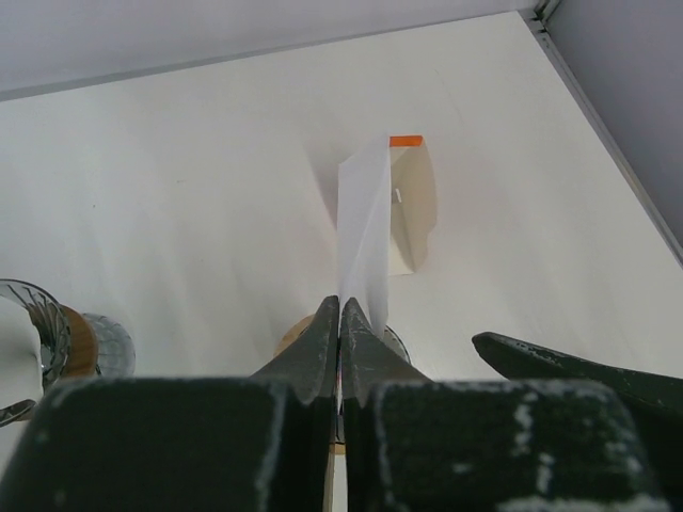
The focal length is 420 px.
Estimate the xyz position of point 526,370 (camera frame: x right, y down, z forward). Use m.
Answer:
(0.063, 0.039, 0.145)

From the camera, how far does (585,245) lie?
609mm

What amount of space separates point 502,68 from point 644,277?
1.320 ft

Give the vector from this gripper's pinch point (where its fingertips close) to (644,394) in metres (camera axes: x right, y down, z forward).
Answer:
(0.086, 0.020, -0.034)

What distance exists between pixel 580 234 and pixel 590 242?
0.77 inches

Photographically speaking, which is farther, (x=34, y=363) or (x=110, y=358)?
(x=110, y=358)

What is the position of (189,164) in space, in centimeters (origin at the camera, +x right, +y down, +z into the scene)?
(-20.5, -12.4, 54.7)

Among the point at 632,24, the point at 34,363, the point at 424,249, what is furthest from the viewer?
the point at 632,24

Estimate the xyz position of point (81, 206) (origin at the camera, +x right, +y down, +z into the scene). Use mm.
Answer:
(-322, -64, 505)

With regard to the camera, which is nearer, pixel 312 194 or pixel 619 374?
pixel 619 374

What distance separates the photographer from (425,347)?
519 mm

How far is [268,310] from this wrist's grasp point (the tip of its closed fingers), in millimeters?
366

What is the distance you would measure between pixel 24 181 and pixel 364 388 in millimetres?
595

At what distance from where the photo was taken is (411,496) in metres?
0.029

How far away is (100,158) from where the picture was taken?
0.529m

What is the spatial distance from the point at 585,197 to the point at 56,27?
75.2 cm

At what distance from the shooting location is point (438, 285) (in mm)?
549

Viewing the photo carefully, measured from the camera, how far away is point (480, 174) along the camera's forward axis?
620mm

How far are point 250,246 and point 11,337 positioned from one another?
27.5 centimetres

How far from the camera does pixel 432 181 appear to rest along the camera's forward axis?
45.9 centimetres

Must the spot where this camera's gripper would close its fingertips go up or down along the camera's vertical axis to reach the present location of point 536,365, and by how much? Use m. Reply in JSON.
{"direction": "down", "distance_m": 0.019}

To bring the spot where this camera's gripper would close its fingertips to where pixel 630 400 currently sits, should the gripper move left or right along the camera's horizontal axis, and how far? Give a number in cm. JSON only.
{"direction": "right", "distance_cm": 8.1}

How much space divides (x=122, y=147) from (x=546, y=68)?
0.692 meters

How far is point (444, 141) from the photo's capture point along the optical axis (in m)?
0.629

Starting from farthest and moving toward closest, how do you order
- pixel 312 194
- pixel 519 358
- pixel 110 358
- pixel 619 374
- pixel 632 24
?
pixel 632 24
pixel 312 194
pixel 110 358
pixel 519 358
pixel 619 374

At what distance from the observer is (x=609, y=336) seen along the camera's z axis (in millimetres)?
567

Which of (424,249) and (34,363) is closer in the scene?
(34,363)
